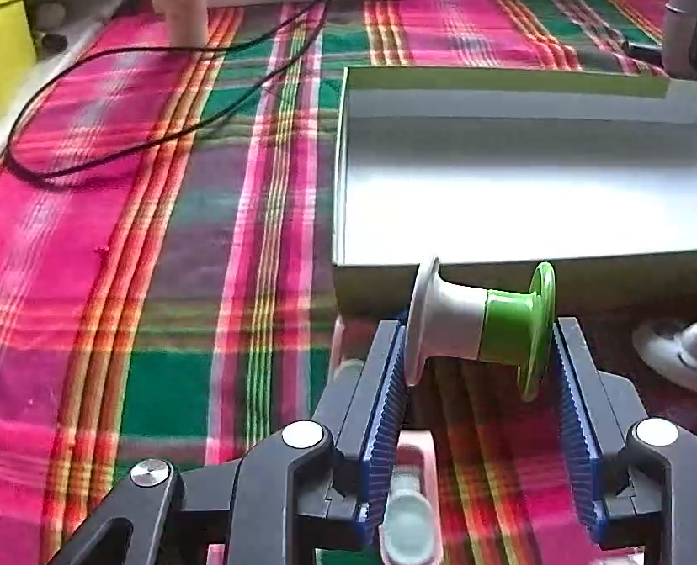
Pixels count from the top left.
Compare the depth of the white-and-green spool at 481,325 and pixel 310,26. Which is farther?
pixel 310,26
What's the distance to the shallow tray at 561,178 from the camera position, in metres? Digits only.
0.253
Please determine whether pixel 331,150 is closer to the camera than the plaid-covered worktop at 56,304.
no
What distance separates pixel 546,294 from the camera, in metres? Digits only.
0.110
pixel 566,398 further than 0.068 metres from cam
yes
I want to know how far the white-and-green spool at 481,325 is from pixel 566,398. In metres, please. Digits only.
0.027
